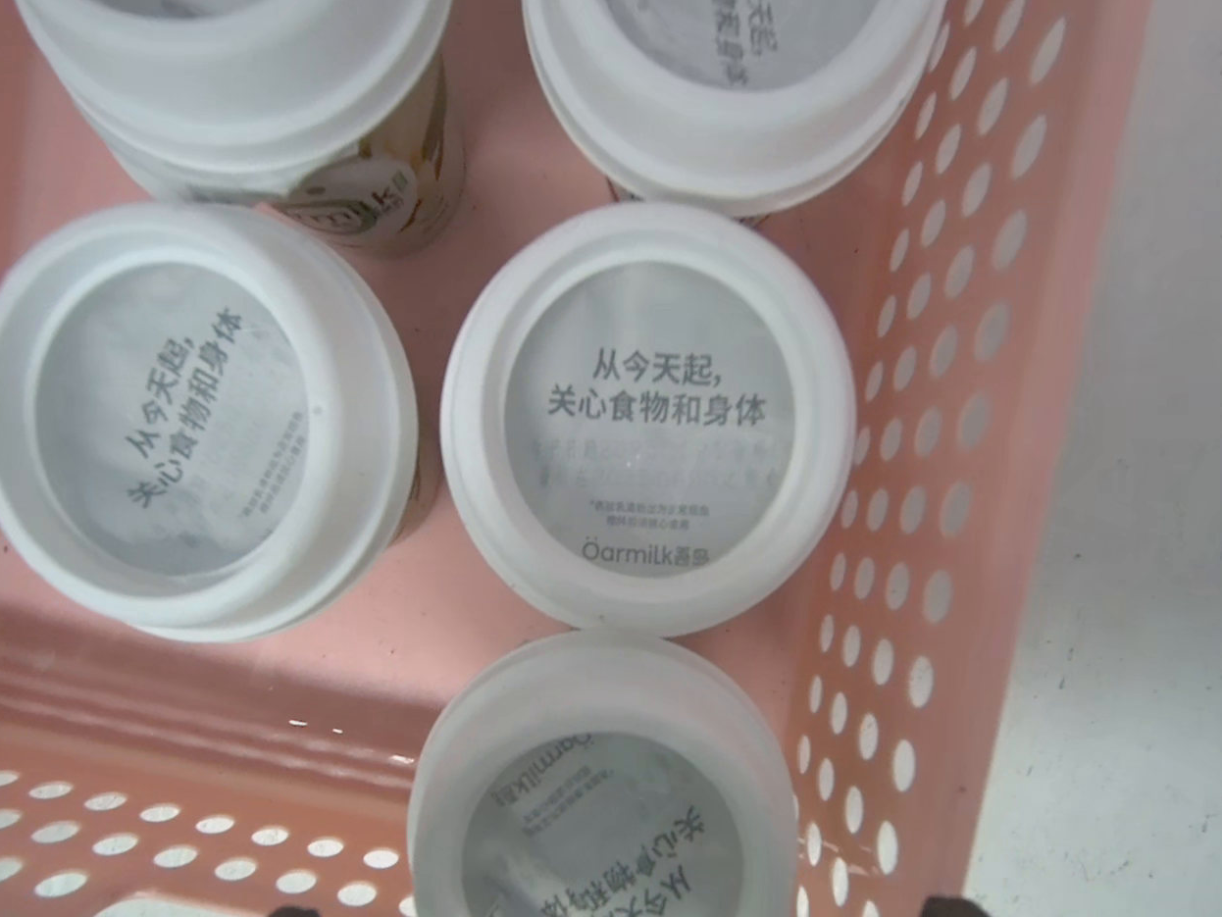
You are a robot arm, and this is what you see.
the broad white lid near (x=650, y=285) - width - 70 mm
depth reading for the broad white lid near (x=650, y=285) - 112 mm
